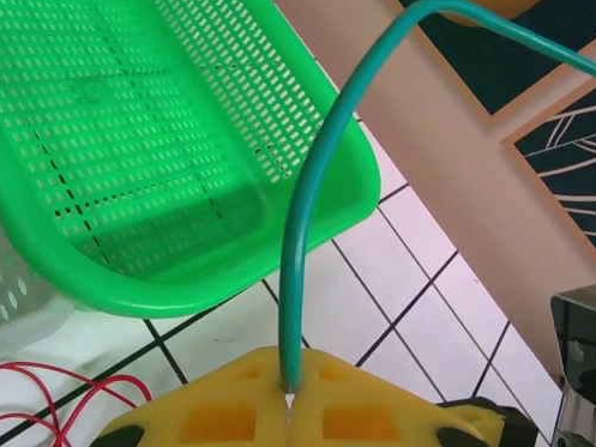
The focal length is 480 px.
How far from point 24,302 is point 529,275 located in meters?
0.569

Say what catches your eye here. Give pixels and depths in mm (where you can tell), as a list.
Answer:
- white tiled table (423, 295): 489 mm
- thin teal-green wire (303, 211)

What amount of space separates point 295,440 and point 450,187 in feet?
1.963

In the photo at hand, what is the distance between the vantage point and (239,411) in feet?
0.236

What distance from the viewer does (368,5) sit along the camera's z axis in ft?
2.002

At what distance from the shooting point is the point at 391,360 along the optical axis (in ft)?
1.347

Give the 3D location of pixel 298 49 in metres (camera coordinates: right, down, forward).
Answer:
(0.000, -0.139, 0.373)

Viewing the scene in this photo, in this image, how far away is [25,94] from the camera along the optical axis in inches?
12.17

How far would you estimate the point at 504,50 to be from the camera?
54.0 cm

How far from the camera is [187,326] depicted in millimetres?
306

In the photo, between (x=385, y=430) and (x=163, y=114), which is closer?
(x=385, y=430)

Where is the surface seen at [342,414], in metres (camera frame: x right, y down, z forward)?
(0.007, 0.028, 0.072)

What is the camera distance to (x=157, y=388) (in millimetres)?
274

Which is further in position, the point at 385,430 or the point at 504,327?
the point at 504,327

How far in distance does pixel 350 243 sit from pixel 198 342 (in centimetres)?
19.7

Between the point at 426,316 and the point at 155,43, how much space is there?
363 mm

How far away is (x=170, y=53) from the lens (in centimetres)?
41.7

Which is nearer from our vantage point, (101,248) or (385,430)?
(385,430)
